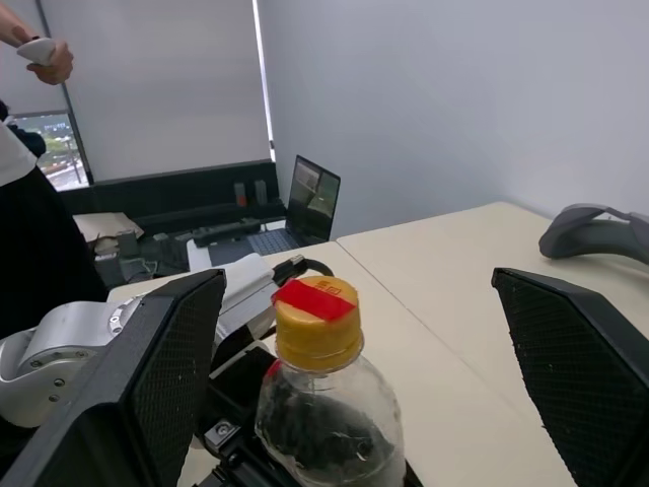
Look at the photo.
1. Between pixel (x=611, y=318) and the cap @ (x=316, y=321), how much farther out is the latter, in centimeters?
4.9 centimeters
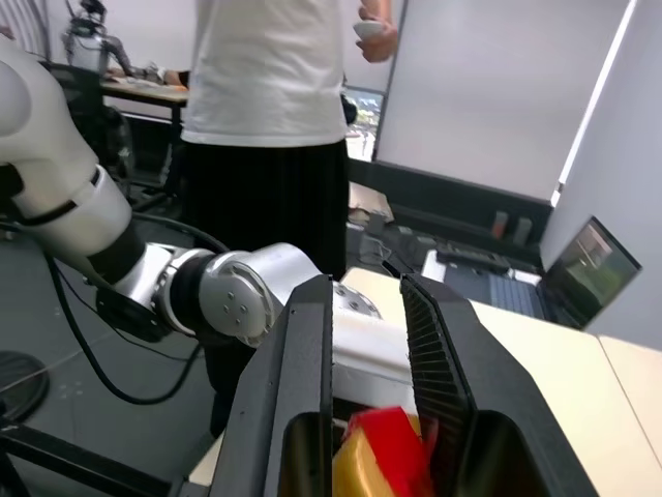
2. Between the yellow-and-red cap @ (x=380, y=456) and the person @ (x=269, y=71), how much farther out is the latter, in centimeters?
70.1 centimeters
